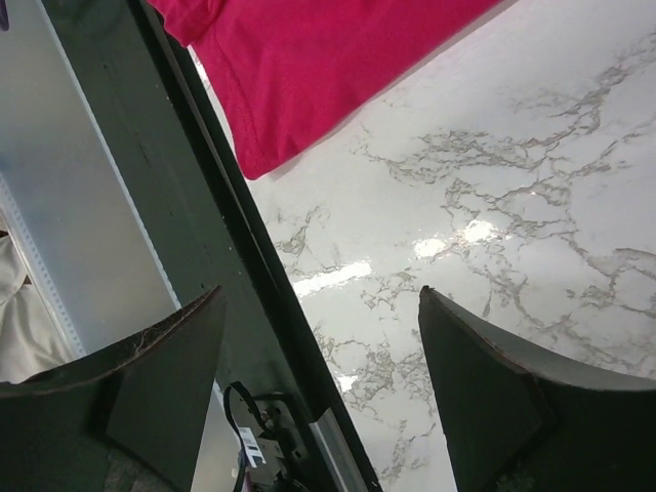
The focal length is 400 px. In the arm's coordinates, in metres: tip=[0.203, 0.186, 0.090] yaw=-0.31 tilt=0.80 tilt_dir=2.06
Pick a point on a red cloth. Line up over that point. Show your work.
Red cloth: at (292, 66)
Spot straight below the gripper: (414, 242)
Offset right in the image ≈ -0.072 m
Offset up in the image ≈ 0.089 m
Image right, in the arm's axes = (cos(yaw), sin(yaw)) = (cos(-0.31), sin(-0.31)) = (0.952, -0.305)
Image up, in the arm's axes = (-sin(yaw), cos(yaw)) = (0.305, 0.952)
Move = offset right · image right + offset up · image up = -0.072 · (0.952, -0.305) + 0.089 · (0.305, 0.952) = (-0.041, 0.107) m
Goal = tip + move = (0.203, 0.186) + (-0.041, 0.107) = (0.162, 0.293) m
Length of the move = √((-0.041)² + 0.107²) = 0.115 m
Lined up already (within 0.02 m)? 0.115 ≥ 0.02, so no
